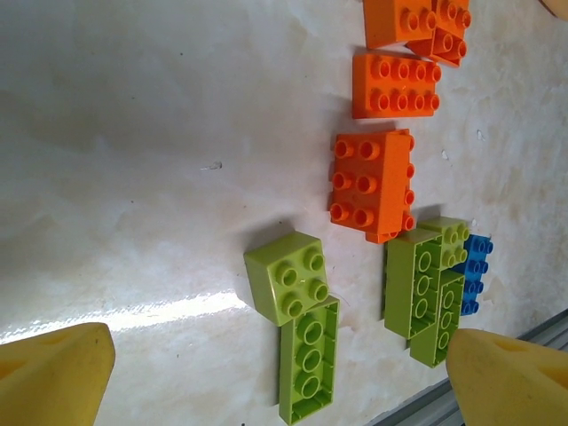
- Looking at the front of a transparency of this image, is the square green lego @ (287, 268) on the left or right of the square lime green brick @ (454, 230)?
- left
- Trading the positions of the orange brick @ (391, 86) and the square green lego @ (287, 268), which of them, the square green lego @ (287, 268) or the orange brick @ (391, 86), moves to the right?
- the square green lego
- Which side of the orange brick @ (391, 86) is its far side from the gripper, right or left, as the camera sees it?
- right
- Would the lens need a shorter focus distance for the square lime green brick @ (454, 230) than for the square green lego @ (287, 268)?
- no
